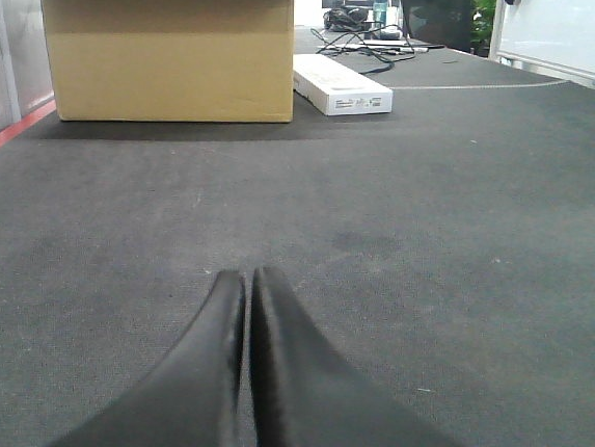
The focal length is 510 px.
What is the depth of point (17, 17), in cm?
107.2
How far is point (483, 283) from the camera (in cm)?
45.4
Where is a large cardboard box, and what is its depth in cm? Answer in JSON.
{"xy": [139, 52], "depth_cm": 92.5}
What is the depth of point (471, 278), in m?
0.461
